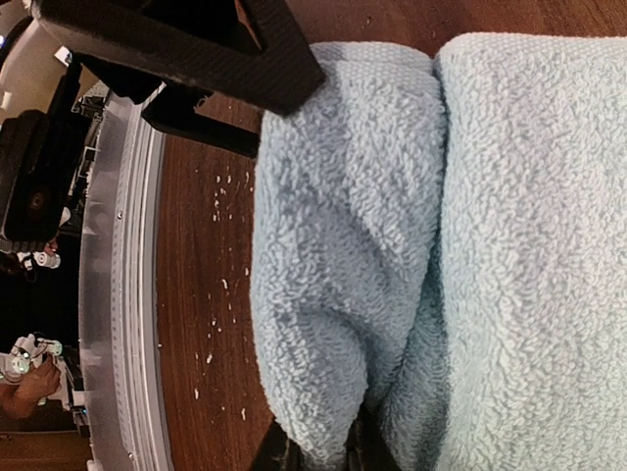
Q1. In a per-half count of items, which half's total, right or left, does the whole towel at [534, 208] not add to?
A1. Left

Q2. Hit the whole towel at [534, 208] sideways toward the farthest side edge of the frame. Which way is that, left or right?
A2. Left

